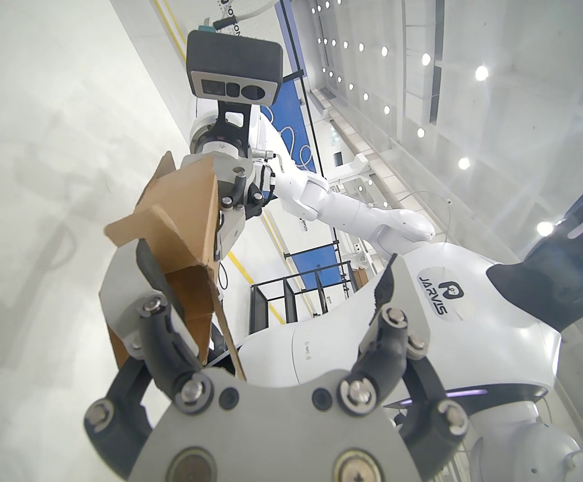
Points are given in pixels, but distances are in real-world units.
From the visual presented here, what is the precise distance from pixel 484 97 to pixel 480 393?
14.199 ft

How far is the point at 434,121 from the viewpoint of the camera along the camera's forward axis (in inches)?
164.68

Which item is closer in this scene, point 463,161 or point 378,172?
point 463,161

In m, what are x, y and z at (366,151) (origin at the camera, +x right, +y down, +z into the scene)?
(1.983, -2.363, 5.863)

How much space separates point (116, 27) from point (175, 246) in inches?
23.52

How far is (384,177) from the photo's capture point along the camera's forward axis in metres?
5.479

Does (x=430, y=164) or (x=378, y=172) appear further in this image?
(x=378, y=172)

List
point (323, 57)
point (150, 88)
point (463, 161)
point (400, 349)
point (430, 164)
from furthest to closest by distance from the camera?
point (323, 57) > point (430, 164) > point (463, 161) > point (150, 88) > point (400, 349)

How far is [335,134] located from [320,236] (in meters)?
3.586

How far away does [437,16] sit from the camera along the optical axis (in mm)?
3100

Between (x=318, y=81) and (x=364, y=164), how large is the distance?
2897 mm

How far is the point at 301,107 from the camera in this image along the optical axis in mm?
2895

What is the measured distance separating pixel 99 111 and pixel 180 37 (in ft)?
9.244

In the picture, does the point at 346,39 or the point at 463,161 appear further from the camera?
the point at 346,39

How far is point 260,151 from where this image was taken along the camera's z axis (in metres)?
0.278

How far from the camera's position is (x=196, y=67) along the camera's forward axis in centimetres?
13.9

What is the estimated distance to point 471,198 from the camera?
3.897 meters

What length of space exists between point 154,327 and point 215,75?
16.1 cm

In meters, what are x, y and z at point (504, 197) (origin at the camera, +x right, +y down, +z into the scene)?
(3.251, -0.657, 3.324)

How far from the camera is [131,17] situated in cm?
148.1

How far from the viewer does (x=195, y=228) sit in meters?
0.129

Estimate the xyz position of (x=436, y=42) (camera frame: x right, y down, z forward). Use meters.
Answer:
(2.298, -3.118, 3.320)

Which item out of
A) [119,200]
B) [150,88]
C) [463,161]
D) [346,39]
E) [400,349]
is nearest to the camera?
[400,349]
